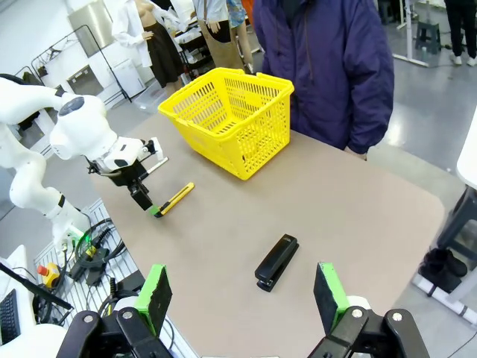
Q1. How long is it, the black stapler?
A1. 4.7 inches

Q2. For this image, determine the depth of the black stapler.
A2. 19.7 inches

